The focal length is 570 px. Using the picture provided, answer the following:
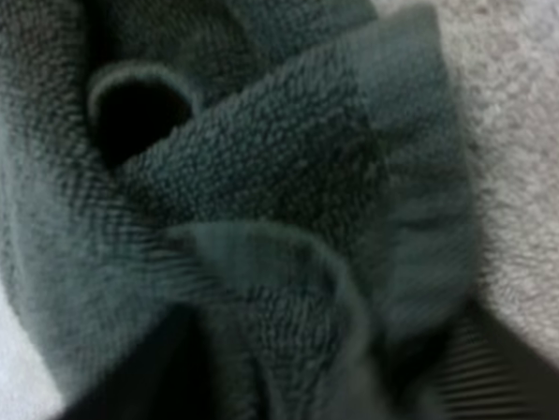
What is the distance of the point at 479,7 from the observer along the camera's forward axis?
100 mm

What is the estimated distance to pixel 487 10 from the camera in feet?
0.33

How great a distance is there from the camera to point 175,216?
0.12 m

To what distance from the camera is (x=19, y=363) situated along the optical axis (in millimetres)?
294

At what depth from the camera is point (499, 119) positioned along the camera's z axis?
3.91 inches

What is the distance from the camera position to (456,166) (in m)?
0.11

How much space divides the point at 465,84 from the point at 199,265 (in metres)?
0.06

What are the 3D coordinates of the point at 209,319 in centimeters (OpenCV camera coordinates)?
(-1.4, 2.2, 11.7)

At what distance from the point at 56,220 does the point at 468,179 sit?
83 mm

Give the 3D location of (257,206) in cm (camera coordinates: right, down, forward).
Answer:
(-0.4, -0.1, 11.8)

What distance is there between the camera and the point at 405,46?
0.351 ft

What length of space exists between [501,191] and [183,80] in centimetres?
6.7

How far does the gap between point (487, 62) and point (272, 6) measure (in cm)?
4.6

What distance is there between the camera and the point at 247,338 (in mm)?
119

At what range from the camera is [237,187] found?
0.12 meters

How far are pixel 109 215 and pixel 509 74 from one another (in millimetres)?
81

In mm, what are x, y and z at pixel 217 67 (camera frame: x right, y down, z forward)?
(-13, -30, 123)

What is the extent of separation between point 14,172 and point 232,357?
6.0 cm
